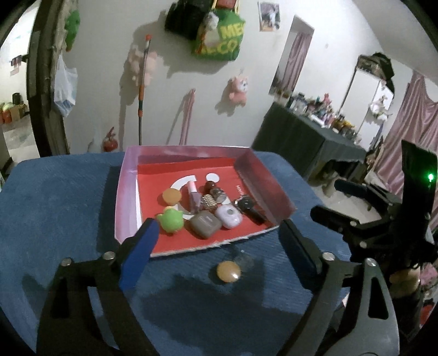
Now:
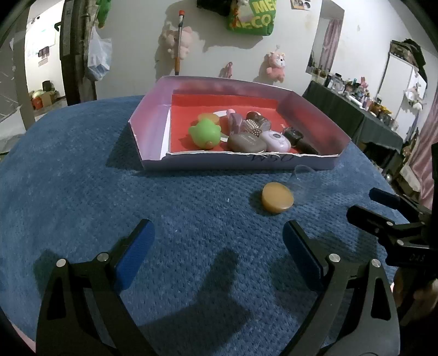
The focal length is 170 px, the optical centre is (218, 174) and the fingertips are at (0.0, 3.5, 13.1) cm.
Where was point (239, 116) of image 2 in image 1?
[199, 195]
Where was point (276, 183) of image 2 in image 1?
[228, 262]
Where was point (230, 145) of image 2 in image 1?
[191, 227]
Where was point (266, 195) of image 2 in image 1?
[220, 274]
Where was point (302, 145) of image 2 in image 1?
[253, 213]
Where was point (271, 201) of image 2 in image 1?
[223, 278]
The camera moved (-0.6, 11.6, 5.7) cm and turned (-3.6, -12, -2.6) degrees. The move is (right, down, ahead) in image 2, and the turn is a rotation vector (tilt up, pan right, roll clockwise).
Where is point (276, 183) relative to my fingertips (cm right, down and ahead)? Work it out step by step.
In image 1: (228, 262)
Lens distortion: too large to triangulate
Depth ~ 18.8 cm
Right of the camera ~ 6.8 cm
Down from the camera ~ 1.0 cm
Offset = (right, down, depth) - fingertips = (6.8, 1.0, 18.8) - (0.0, 3.5, 13.1) = (6.8, -2.5, 5.7) cm
Between the fingers? no
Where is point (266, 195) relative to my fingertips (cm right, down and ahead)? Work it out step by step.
In image 1: (220, 274)
Lens distortion: too large to triangulate
Depth ~ 17.4 cm
Right of the camera ~ 5.2 cm
Down from the camera ~ 2.2 cm
Offset = (right, down, depth) - fingertips = (5.2, 2.2, 17.4) - (0.0, 3.5, 13.1) = (5.2, -1.3, 4.3) cm
Between the fingers? no
